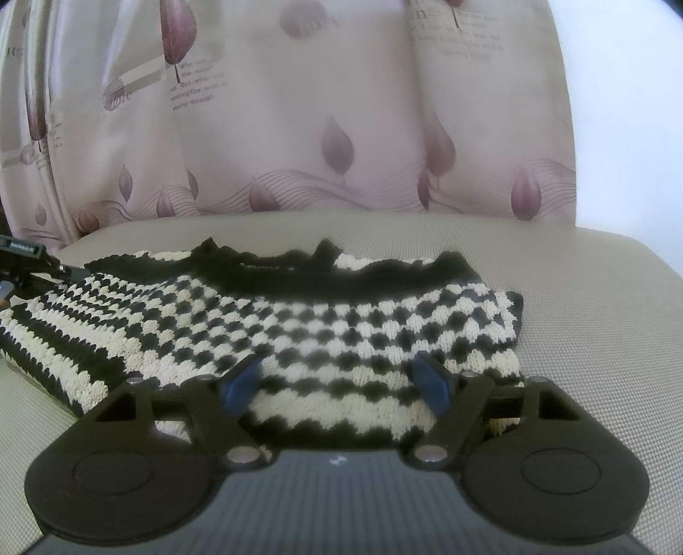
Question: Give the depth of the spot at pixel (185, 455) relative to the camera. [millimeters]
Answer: 54 mm

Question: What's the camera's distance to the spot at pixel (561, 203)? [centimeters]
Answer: 40.7 cm

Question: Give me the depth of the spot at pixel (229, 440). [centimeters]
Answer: 6.2 cm

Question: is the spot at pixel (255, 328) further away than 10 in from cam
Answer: No

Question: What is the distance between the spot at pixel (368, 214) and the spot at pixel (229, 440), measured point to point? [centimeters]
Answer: 44.0 cm

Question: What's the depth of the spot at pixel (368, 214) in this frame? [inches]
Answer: 18.6 in

